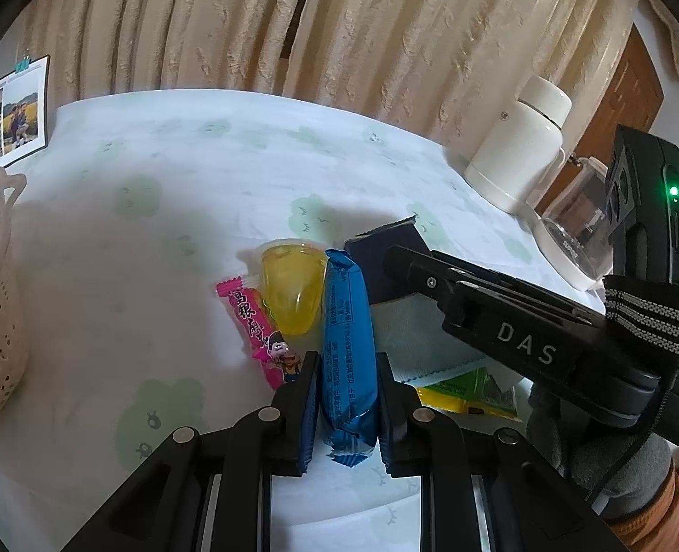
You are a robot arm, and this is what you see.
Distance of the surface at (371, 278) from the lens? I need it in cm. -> 16 cm
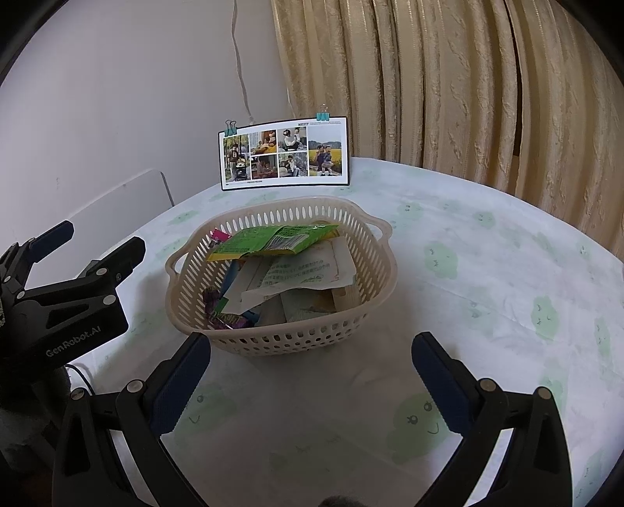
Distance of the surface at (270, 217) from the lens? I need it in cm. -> 25 cm
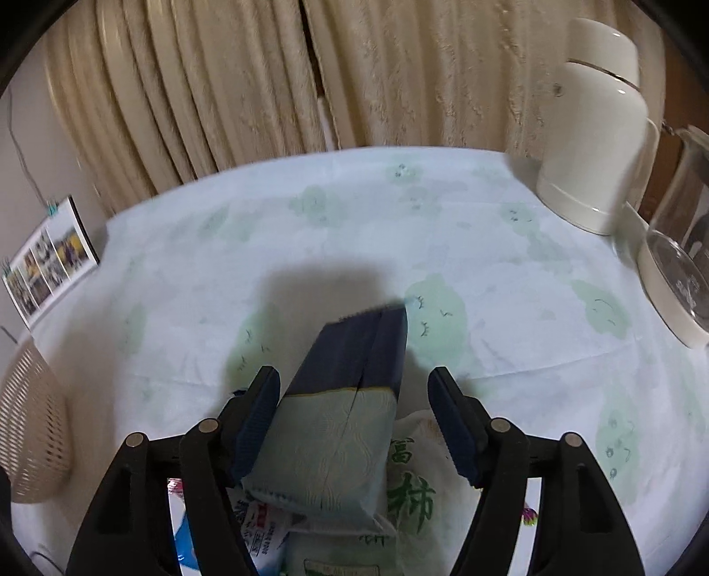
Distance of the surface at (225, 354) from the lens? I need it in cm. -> 18 cm
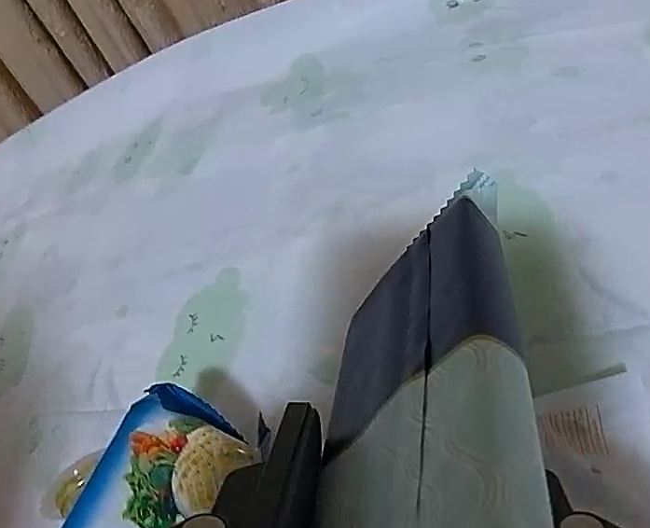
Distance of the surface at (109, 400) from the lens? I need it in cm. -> 23 cm
